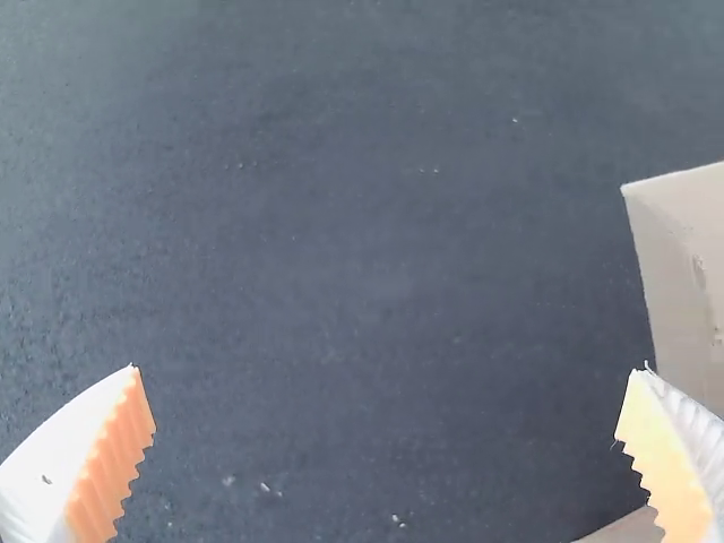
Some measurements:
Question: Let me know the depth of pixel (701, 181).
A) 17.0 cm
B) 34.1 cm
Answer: A)

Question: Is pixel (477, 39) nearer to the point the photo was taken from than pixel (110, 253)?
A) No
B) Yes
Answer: A)

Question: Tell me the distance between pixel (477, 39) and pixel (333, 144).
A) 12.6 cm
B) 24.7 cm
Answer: A)

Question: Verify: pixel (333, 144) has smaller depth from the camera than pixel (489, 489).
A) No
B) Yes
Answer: A)

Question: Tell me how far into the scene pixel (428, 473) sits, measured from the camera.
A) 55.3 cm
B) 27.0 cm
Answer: B)

